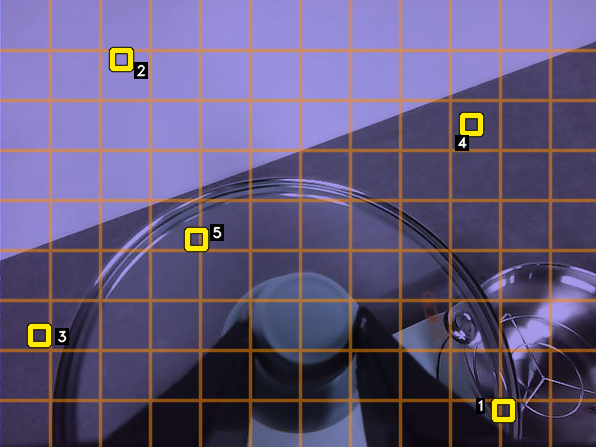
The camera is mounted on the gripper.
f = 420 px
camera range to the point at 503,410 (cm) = 15.1
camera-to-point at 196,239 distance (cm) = 17.6
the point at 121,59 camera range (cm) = 43.4
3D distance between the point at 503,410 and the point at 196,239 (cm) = 13.2
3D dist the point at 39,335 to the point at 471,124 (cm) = 64.1
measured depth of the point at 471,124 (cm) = 63.5
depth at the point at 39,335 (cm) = 49.6
